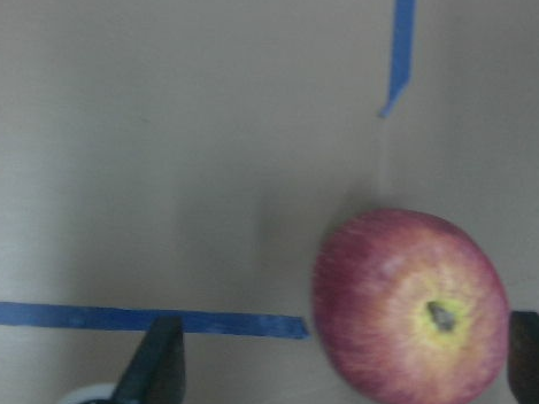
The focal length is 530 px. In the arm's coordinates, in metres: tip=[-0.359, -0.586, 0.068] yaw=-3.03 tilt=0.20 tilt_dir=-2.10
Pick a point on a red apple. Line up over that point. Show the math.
Red apple: at (410, 309)
Where the gripper would land: (319, 285)
Error right in the image: about 0.030 m
Error up in the image: about -0.004 m
Image right, in the arm's axes = (cos(yaw), sin(yaw)) = (cos(-3.03), sin(-3.03)) = (-0.994, -0.111)
Image up, in the arm's axes = (-sin(yaw), cos(yaw)) = (0.111, -0.994)
Move = error right * image right + error up * image up = 0.030 * (-0.994, -0.111) + (-0.004) * (0.111, -0.994) = (-0.030, 0.001) m
New position = tip + move = (-0.359, -0.586) + (-0.030, 0.001) = (-0.389, -0.585) m
Length of the move = sqrt((-0.030)^2 + 0.001^2) = 0.030 m
Lined up before the move (within 0.02 m)? 0.030 >= 0.02, so no
